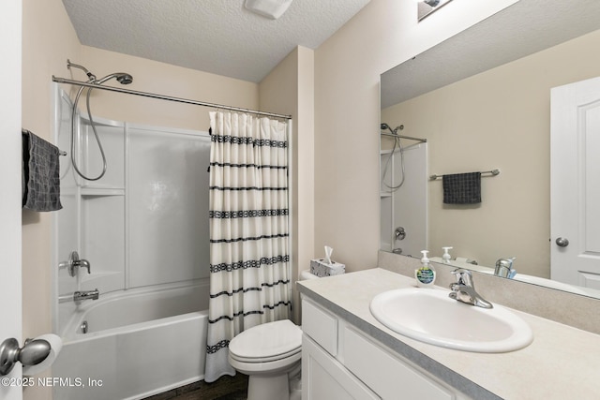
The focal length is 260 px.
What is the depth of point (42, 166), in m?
1.03
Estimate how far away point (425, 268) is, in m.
1.12
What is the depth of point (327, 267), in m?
1.78
